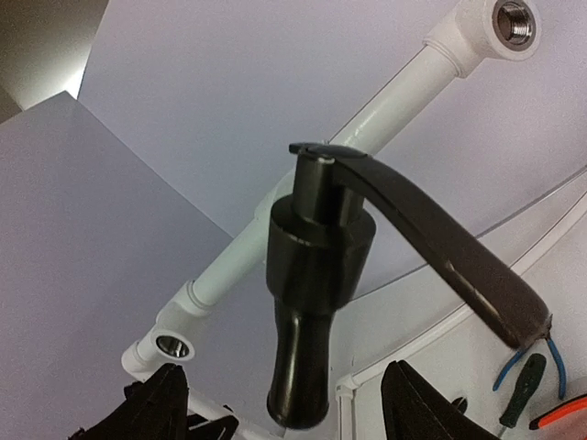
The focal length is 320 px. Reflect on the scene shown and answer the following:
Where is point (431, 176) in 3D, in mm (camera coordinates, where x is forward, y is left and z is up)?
(543, -270, 83)

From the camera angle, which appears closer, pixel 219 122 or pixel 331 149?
pixel 331 149

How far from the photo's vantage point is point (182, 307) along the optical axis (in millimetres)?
237

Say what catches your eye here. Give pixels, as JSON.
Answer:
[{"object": "black water faucet", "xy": [316, 275]}]

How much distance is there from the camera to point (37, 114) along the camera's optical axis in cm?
59.0

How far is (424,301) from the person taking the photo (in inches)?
22.48

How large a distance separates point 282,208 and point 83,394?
561mm

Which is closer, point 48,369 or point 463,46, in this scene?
point 463,46

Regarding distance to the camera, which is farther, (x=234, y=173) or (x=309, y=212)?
(x=234, y=173)

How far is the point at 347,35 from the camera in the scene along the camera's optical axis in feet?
1.454

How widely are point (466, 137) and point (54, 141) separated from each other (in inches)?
34.63

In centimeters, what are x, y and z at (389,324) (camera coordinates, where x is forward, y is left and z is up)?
(60.6, -21.2, -21.4)

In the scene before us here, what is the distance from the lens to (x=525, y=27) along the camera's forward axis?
102 millimetres

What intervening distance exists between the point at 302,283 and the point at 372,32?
1.555ft

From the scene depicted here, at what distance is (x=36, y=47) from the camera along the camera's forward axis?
2.367 ft

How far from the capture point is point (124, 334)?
1.716ft

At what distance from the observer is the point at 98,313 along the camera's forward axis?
509 mm

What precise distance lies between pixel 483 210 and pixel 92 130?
3.039 ft
